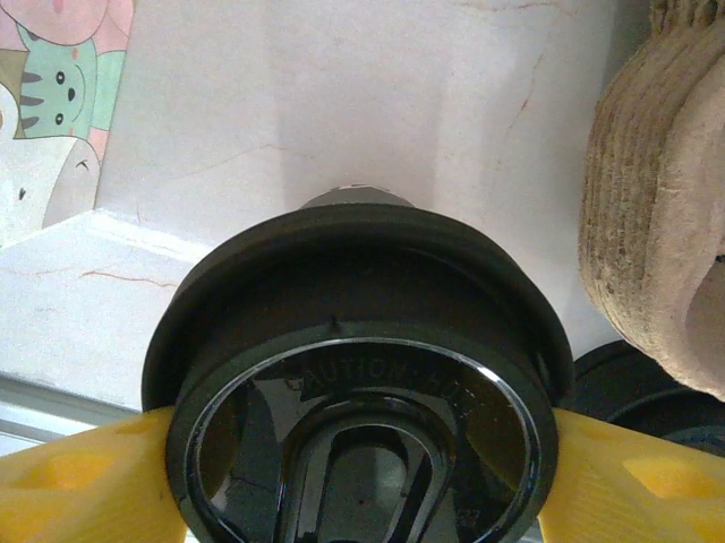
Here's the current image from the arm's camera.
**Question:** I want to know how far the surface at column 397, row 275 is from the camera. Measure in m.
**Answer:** 0.076 meters.

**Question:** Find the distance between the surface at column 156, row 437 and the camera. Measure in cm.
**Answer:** It's roughly 7.6 centimeters from the lens.

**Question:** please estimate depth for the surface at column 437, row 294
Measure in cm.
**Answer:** 7.5 centimeters.

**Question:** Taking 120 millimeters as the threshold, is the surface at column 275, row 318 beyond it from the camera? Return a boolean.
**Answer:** false

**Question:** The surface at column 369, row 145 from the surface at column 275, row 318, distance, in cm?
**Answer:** Around 12.3 centimeters.

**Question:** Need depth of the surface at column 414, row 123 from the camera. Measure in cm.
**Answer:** Estimated at 17.6 centimeters.

